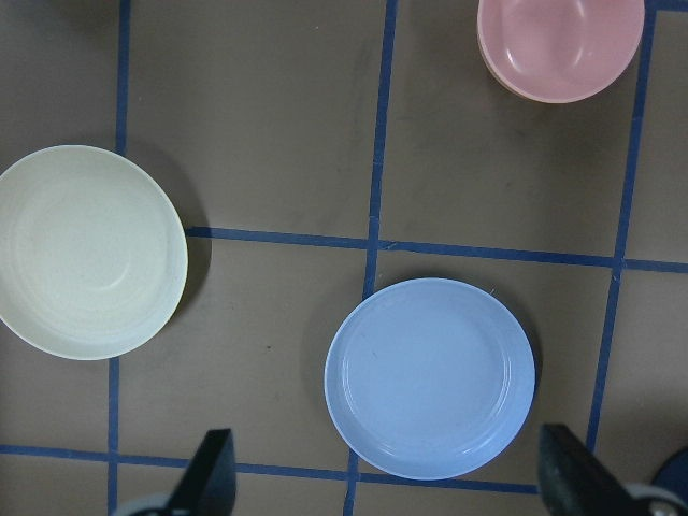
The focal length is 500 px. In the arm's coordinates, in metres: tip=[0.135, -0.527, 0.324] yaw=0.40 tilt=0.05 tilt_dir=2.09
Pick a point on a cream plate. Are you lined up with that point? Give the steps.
Cream plate: at (89, 251)
Spot straight below the gripper: (362, 297)
Error right in the picture ≈ -0.260 m
Error up in the picture ≈ 0.052 m
Picture right, in the arm's axes = (cos(yaw), sin(yaw)) = (cos(0.40), sin(0.40)) = (0.921, 0.389)
Picture up, in the arm's axes = (-sin(yaw), cos(yaw)) = (-0.389, 0.921)
Move = error right × picture right + error up × picture up = -0.260 × (0.921, 0.389) + 0.052 × (-0.389, 0.921) = (-0.260, -0.053) m
New position = tip + move = (0.135, -0.527) + (-0.260, -0.053) = (-0.125, -0.580) m
Distance to move = √((-0.260)² + (-0.053)²) = 0.265 m
Lined up (within 0.02 m)? 0.265 ≥ 0.02, so no
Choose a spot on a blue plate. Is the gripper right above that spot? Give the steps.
Blue plate: at (430, 378)
Spot straight below the gripper: (362, 297)
Error right in the picture ≈ 0.065 m
Error up in the picture ≈ -0.083 m
Picture right, in the arm's axes = (cos(yaw), sin(yaw)) = (cos(0.40), sin(0.40)) = (0.921, 0.389)
Picture up, in the arm's axes = (-sin(yaw), cos(yaw)) = (-0.389, 0.921)
Move = error right × picture right + error up × picture up = 0.065 × (0.921, 0.389) + (-0.083) × (-0.389, 0.921) = (0.092, -0.051) m
New position = tip + move = (0.135, -0.527) + (0.092, -0.051) = (0.227, -0.578) m
Distance to move = √(0.092² + (-0.051)²) = 0.105 m
Lined up (within 0.02 m)? 0.105 ≥ 0.02, so no
